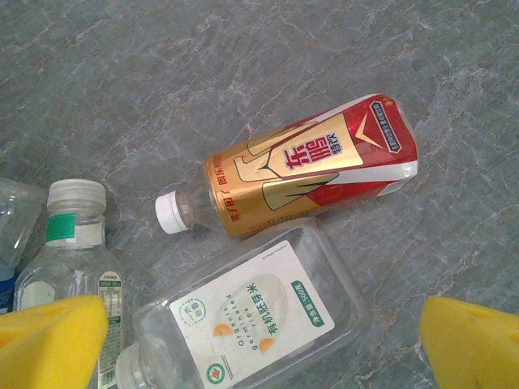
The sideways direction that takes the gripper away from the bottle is right.
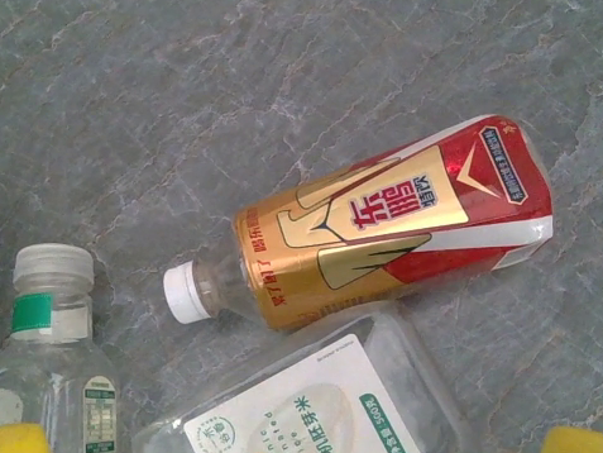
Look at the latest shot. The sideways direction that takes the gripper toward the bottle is left.
